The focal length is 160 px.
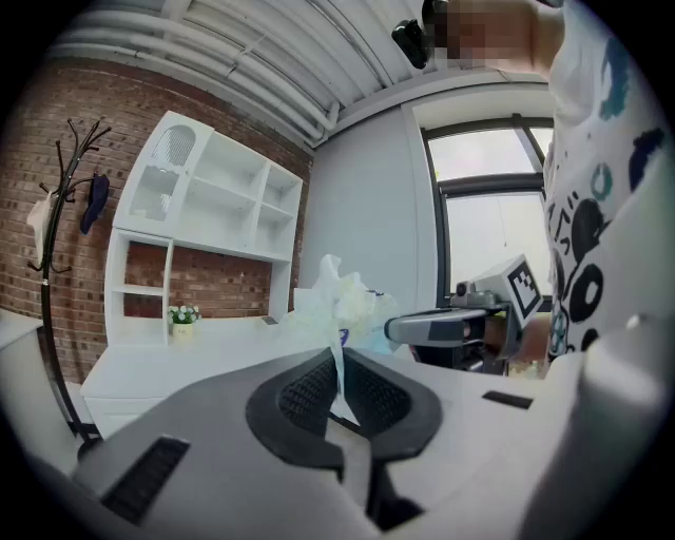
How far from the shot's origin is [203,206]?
2.626 feet

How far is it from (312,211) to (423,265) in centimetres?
112.2

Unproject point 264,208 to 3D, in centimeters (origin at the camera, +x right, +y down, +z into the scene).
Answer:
(-48.0, -40.0, 95.9)

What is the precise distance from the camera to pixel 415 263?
890 millimetres

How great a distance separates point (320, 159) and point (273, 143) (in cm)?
53.3

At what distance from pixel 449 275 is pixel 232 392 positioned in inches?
49.85

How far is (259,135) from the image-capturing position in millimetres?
1111

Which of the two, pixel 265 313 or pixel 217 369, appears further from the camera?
pixel 265 313

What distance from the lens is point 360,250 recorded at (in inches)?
44.44

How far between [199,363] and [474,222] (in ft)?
5.811

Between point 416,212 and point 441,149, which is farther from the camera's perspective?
point 441,149

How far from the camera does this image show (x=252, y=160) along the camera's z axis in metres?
0.879

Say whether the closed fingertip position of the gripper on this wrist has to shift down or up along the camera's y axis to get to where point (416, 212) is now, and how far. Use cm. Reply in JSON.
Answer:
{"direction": "up", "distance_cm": 40.8}

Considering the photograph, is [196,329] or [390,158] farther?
[390,158]

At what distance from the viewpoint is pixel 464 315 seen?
0.437ft

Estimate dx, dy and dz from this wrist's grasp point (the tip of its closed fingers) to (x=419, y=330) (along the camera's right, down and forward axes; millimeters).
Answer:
(76, 10, 36)

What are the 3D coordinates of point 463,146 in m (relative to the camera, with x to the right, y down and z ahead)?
(1.080, -1.055, 0.944)

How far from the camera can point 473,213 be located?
93.3cm

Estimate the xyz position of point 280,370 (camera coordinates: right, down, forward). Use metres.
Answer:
(-0.028, 0.050, 0.068)

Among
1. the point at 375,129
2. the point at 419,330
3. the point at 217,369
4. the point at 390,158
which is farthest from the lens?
the point at 375,129

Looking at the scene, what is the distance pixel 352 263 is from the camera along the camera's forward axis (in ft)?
3.783

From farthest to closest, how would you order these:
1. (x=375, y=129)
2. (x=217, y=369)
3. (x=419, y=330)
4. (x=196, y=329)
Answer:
(x=375, y=129) → (x=196, y=329) → (x=217, y=369) → (x=419, y=330)

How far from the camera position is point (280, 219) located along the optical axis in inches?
45.20

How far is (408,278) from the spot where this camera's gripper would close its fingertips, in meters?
0.897

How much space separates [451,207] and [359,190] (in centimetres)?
74.7

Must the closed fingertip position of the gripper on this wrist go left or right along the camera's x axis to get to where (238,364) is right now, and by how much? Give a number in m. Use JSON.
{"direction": "left", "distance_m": 0.411}

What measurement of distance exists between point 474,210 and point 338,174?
1185 millimetres
